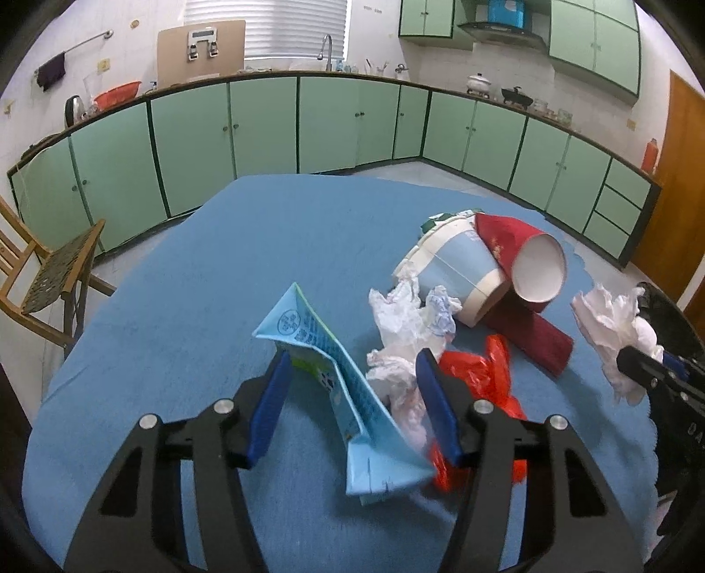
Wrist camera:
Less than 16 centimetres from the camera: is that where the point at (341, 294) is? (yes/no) no
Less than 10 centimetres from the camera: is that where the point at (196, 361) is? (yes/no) no
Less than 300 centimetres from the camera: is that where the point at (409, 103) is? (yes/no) yes
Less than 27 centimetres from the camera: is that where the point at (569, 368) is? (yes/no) yes
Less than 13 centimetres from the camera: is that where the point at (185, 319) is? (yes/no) no
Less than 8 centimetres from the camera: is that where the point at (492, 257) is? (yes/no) no
